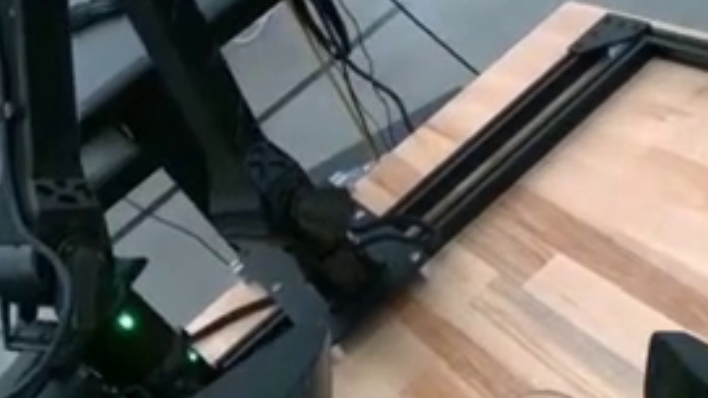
Query: I'm checking: the spot at pixel (x=149, y=115) further than 190 centimeters from the camera? Answer yes or no.
Result: no
Query: I'm checking: the spot at pixel (x=579, y=248) further than 50 centimeters from the camera? Answer yes or no.
Result: yes
Query: I'm checking: the spot at pixel (x=131, y=373) further than 30 centimeters from the camera? Answer yes or no.
Result: yes
Query: I'm checking: the spot at pixel (x=657, y=100) further than 100 centimeters from the camera? Answer yes or no.
Result: no
Query: I'm checking: the spot at pixel (x=566, y=35) further than 40 centimeters from the camera? Answer yes or no.
Result: yes
Query: I'm checking: the spot at pixel (x=456, y=172) further than 43 centimeters from the camera? Answer yes or no.
Result: yes
